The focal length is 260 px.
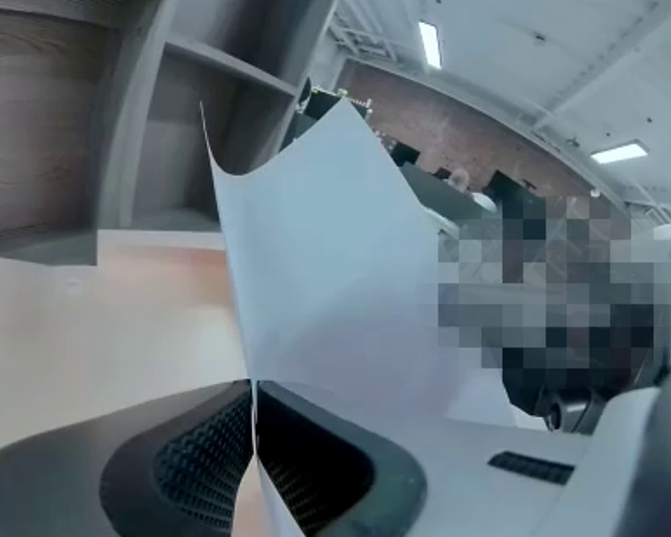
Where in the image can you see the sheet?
[331,271]

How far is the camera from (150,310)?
23.9cm

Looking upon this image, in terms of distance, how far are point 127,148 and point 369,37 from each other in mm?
4890

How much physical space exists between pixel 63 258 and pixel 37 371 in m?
0.160

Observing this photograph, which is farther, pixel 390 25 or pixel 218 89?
pixel 390 25

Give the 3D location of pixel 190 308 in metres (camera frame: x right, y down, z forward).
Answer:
(-0.166, 0.050, 0.274)

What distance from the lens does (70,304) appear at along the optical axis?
17.7 centimetres

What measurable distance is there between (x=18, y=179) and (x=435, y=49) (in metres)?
4.108

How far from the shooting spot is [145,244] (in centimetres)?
24.5

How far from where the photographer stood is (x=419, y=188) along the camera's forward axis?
2173 millimetres

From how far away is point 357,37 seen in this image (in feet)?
11.846

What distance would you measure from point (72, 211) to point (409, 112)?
5.149m

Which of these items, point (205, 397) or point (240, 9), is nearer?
point (205, 397)

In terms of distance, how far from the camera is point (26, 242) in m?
0.180

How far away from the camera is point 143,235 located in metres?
0.250

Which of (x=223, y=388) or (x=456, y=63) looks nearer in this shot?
(x=223, y=388)

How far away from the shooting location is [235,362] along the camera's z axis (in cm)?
26.4

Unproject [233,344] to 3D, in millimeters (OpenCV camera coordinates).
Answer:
(-111, 89, 278)
